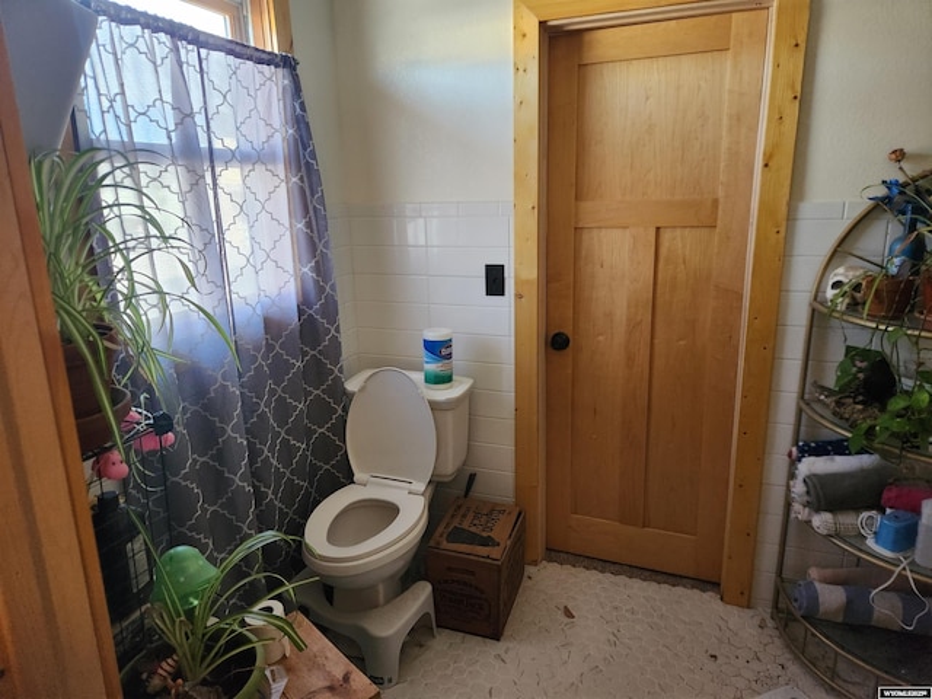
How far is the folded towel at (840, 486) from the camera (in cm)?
179.0
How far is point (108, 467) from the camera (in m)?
1.29
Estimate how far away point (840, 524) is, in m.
1.73
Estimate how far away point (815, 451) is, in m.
1.86
